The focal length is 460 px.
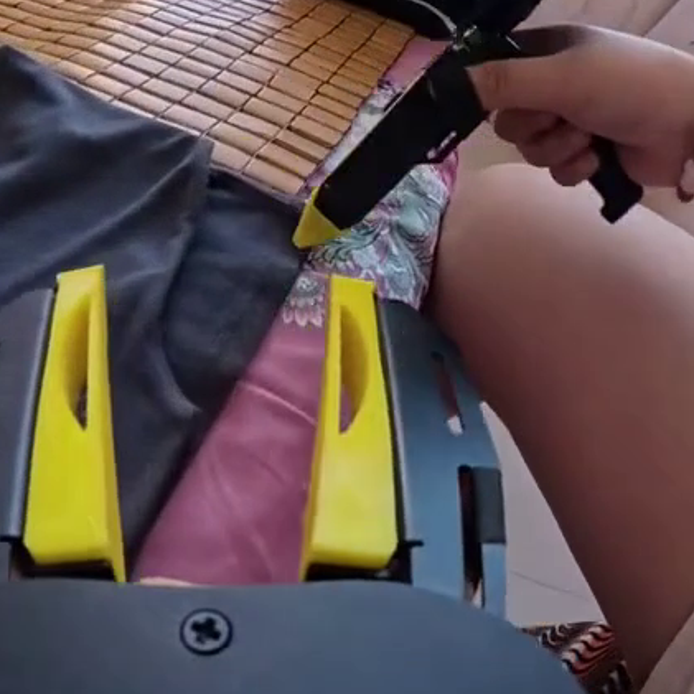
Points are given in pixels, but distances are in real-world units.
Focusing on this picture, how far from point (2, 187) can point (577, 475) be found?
0.39m

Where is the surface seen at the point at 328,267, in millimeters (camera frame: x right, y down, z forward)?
(-11, -49, 291)

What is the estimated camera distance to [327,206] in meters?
0.25

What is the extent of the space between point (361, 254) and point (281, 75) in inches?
8.55

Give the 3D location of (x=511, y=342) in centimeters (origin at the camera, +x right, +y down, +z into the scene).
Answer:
(10.8, -0.1, 30.2)

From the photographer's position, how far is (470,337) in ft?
1.09

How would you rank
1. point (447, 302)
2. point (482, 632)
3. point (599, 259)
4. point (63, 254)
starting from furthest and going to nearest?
point (447, 302)
point (599, 259)
point (63, 254)
point (482, 632)

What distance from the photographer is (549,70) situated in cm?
15.6

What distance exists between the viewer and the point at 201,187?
10.46 inches

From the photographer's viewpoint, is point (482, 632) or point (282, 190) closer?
point (482, 632)

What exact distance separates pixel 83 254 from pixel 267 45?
0.33 m

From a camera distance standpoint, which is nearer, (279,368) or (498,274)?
(279,368)

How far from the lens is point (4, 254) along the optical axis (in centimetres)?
20.6

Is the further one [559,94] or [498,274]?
[498,274]

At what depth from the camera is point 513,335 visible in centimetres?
30.1

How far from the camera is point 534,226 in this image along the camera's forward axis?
0.30 metres

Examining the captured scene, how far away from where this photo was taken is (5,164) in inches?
8.94

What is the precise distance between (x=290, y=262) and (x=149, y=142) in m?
0.12

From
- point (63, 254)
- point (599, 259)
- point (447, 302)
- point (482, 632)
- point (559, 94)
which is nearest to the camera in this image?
point (482, 632)

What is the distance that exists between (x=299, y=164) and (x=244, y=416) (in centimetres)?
19.8

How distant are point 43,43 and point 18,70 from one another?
0.466 feet

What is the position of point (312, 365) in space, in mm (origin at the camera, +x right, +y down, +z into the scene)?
(-19, 10, 257)

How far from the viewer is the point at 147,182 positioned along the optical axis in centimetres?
26.0
